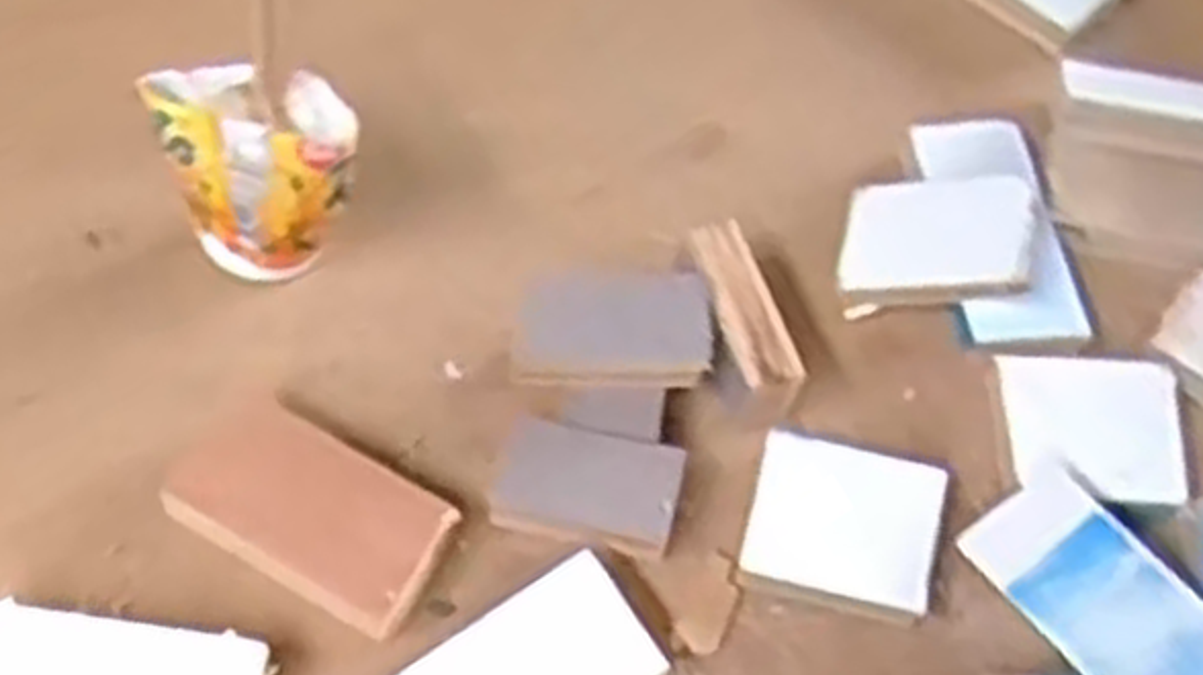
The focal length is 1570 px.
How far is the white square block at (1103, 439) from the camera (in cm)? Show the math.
Edges: (1005, 429), (1182, 429)
True span ~ 5.6 cm
Span in pixels = 1182 - 1005 = 177 px
Depth = focal length * true span / span in pixels = 1570 * 5.6 / 177 = 49.7 cm
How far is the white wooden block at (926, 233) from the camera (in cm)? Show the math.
Edges: (839, 249), (1037, 235)
True span ~ 6.4 cm
Span in pixels = sqrt((1037 - 839)**2 + (249 - 235)**2) = 198 px
Depth = focal length * true span / span in pixels = 1570 * 6.4 / 198 = 50.7 cm
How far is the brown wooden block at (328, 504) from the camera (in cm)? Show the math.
Edges: (189, 447), (427, 587)
True span ~ 8.5 cm
Span in pixels = sqrt((427 - 189)**2 + (587 - 447)**2) = 276 px
Depth = focal length * true span / span in pixels = 1570 * 8.5 / 276 = 48.4 cm
